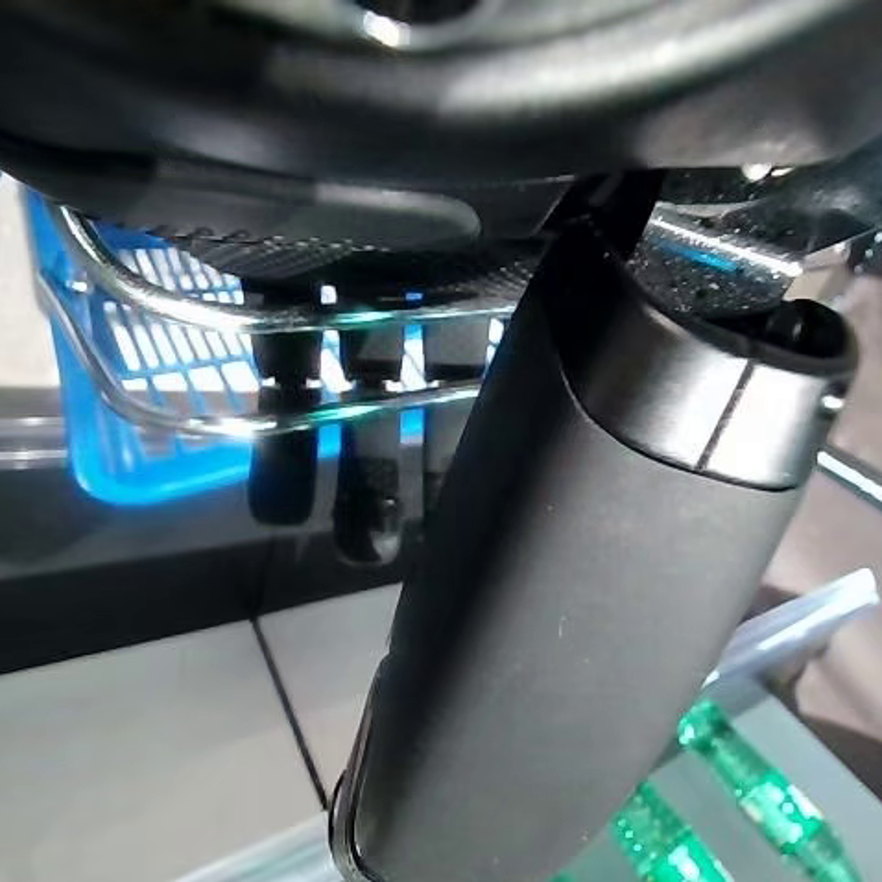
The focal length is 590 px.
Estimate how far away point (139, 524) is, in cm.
60.3
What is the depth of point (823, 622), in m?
0.75
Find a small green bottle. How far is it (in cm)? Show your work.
Position in the image: (790, 822)
Endpoints: (751, 820), (789, 782)
Size in pixels = sqrt((789 - 751)^2 + (820 - 782)^2) = 54 px
Actual size: about 5.3 cm
Distance from the camera = focal length * actual size / size in pixels = 590 * 5.3 / 54 = 57.9 cm
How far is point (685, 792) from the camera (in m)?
0.80
